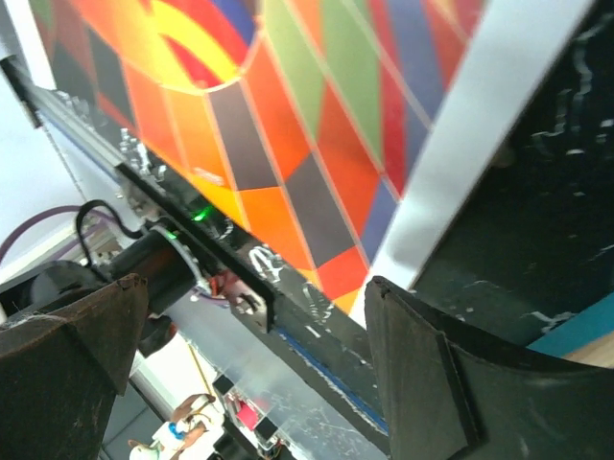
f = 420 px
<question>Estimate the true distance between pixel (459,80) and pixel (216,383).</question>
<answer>About 756 millimeters.</answer>
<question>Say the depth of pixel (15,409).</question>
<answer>About 69 millimeters.</answer>
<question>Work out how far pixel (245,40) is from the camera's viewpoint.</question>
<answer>About 146 millimeters.</answer>
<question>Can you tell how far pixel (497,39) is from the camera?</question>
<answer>About 92 millimeters.</answer>
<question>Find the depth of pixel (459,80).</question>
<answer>About 104 millimeters.</answer>
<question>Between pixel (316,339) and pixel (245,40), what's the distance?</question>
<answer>About 215 millimeters.</answer>
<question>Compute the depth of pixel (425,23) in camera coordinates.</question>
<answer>About 101 millimeters.</answer>
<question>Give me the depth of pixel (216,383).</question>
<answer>About 756 millimeters.</answer>
